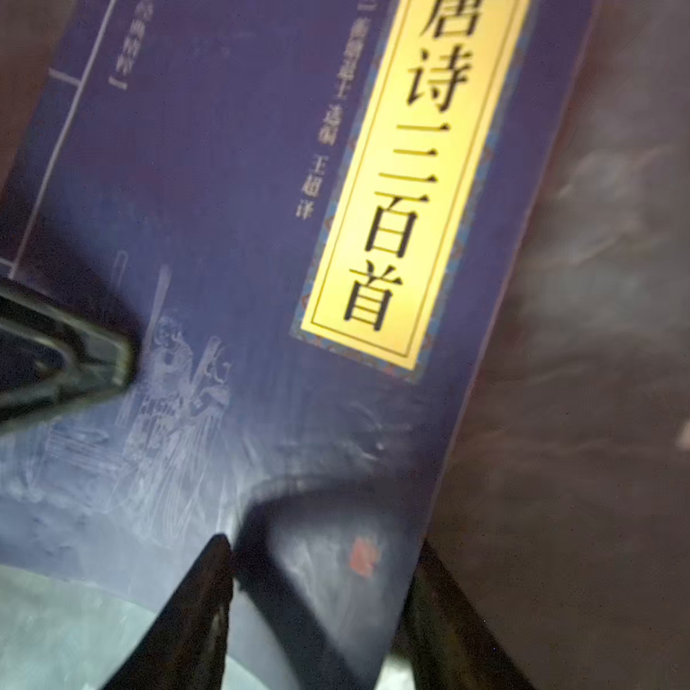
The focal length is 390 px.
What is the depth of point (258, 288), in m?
0.102
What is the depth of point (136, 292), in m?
0.112
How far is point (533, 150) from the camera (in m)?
0.084
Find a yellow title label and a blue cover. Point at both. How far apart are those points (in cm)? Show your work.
Yellow title label: at (452, 39), depth ~ 9.0 cm
Blue cover: at (149, 223), depth ~ 11.3 cm
Difference in the image plane ~ 8.7 cm
Depth difference = 11.3 - 9.0 = 2.3 cm
Distance = sqrt(difference in the image plane**2 + depth difference**2) = sqrt(8.7**2 + 2.3**2) = 9.0 cm
